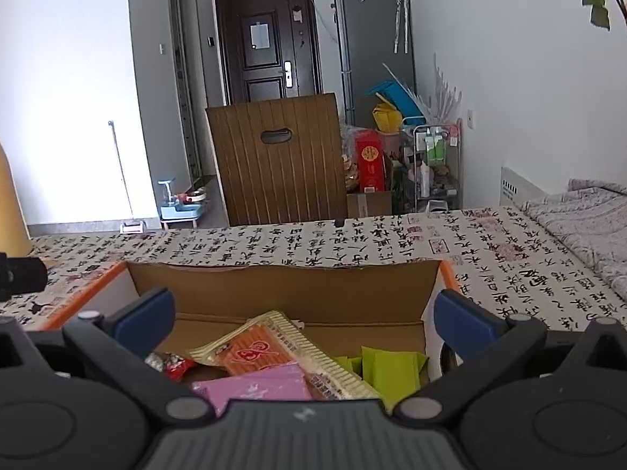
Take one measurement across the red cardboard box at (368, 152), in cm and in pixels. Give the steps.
True size ≈ 28.9 cm
Endpoints: (366, 130), (373, 190)
Apparent size = √((373 − 366)² + (190 − 130)²) = 60 px
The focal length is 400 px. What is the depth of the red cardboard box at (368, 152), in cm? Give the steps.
Distance = focal length × true size / apparent size = 400 × 28.9 / 60 = 192.7 cm
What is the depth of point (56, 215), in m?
2.79
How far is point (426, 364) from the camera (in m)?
0.30
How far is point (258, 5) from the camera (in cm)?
421.3
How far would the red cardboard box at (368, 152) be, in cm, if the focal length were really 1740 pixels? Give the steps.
Distance = focal length × true size / apparent size = 1740 × 28.9 / 60 = 838.1 cm
